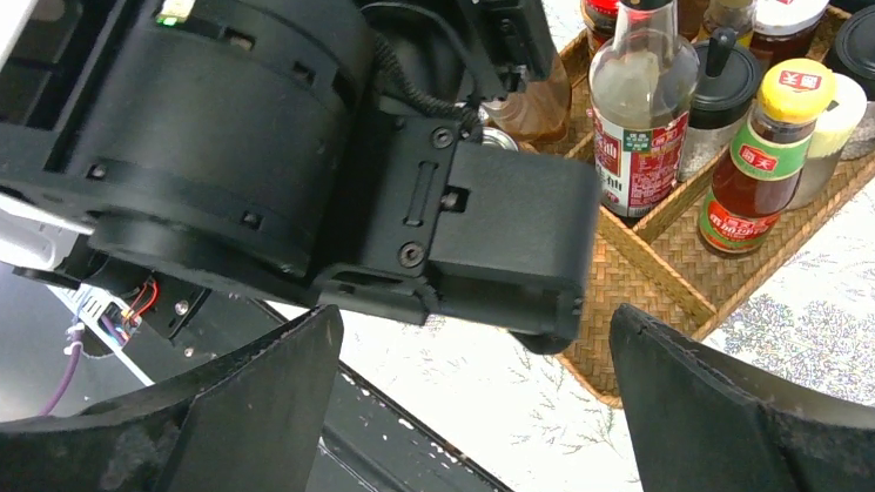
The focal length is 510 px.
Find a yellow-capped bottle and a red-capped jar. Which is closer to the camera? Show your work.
Yellow-capped bottle: at (755, 174), depth: about 30.1 cm
Red-capped jar: at (600, 8), depth: about 37.2 cm
Compare the depths: 30.1 < 37.2
Answer: yellow-capped bottle
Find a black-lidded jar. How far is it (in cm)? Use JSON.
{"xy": [728, 85], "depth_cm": 34.7}
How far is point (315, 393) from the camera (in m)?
0.13
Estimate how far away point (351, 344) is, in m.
0.47
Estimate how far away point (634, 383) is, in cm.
12.6
